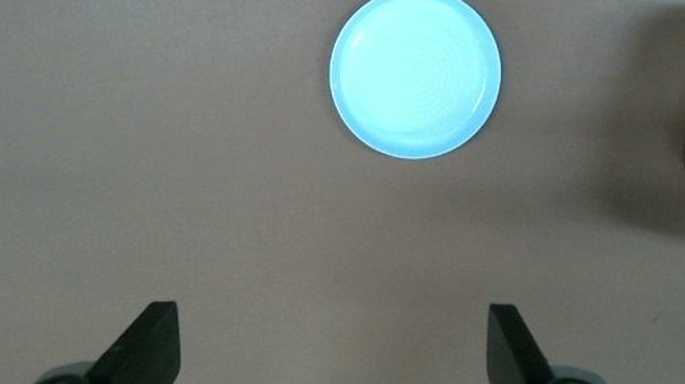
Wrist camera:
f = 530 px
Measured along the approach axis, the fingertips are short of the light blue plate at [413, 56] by 42.8 cm.
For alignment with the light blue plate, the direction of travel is right.
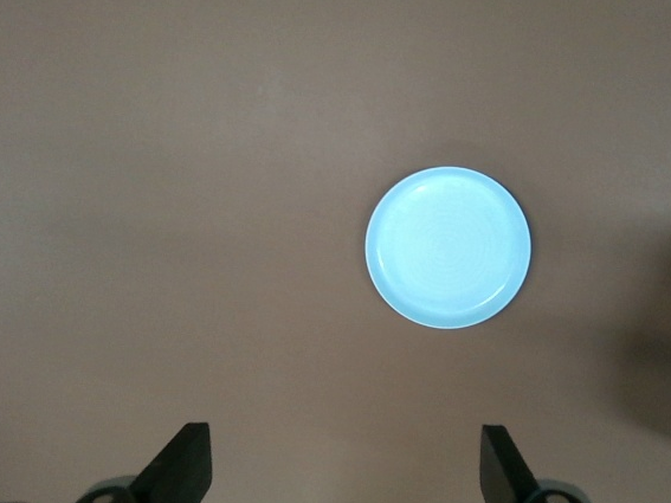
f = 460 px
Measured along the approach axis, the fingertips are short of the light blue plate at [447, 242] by 37.5 cm.
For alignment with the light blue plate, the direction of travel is right.
